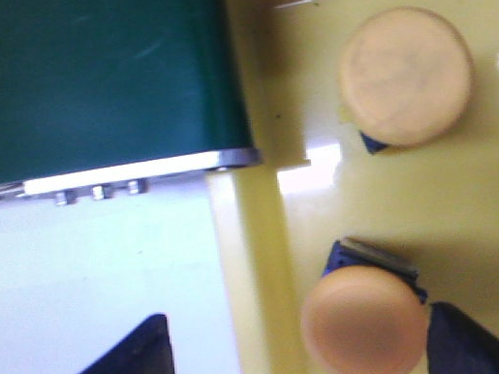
Which side would I find the yellow tray near (492,228) on relative to my fingers, left or right? -> Right
Robot self-check: advance 0.06m in gripper direction; still short of the yellow tray near (492,228)? -> Yes
